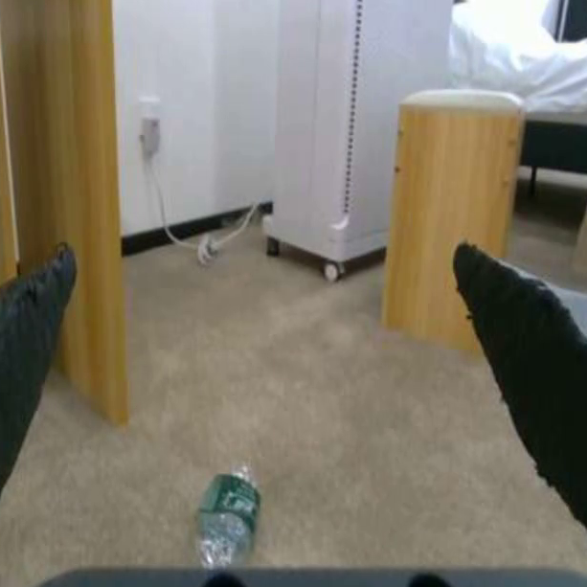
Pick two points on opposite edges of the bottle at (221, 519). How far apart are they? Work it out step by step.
Physical size ≈ 7.4 cm
Opposite edges: (196, 519), (258, 519)
Apparent size = 258 − 196 = 62 px
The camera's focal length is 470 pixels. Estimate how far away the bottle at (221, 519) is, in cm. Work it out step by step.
Distance from the camera = focal length × physical size / apparent size = 470 × 7.4 / 62 = 56.1 cm
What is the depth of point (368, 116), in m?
1.280
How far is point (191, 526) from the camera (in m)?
0.608
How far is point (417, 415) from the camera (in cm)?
81.5
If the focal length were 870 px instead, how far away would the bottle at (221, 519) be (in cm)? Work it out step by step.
Distance from the camera = focal length × physical size / apparent size = 870 × 7.4 / 62 = 103.8 cm
